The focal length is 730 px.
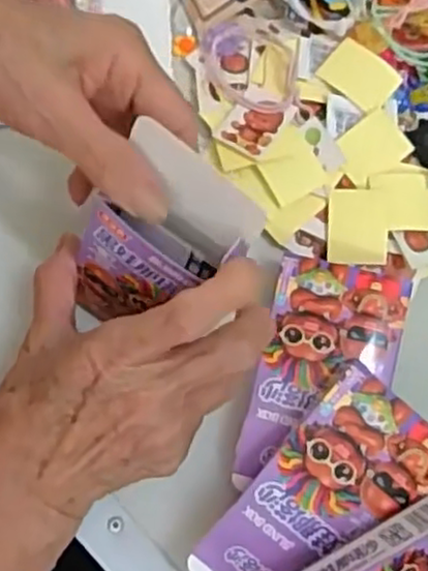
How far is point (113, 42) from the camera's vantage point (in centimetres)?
27.6

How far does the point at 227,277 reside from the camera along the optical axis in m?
0.279

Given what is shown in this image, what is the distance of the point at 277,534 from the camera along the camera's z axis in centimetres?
32.7

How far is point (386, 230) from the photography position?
38.8 centimetres

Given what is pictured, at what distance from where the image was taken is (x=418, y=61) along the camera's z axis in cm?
41.5

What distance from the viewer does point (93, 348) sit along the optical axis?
0.288 metres

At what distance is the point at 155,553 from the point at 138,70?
221 mm

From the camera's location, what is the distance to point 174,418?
294 mm

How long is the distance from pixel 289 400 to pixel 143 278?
99mm

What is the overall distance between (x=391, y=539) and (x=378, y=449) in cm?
3.8

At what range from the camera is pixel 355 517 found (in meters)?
0.331

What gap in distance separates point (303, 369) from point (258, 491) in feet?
0.211

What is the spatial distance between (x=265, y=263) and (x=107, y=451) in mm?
143

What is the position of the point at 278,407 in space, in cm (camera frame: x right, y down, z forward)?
(3.1, 5.9, 35.3)

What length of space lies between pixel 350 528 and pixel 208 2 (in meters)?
0.291

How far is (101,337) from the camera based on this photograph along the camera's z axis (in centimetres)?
28.8

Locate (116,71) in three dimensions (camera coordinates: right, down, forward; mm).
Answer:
(-38, -83, 283)

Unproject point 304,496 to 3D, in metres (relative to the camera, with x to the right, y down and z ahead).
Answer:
(0.040, 0.094, 0.328)
